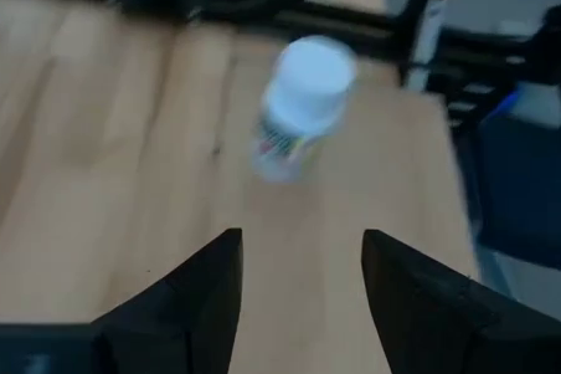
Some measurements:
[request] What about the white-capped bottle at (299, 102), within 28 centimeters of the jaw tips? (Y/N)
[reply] Y
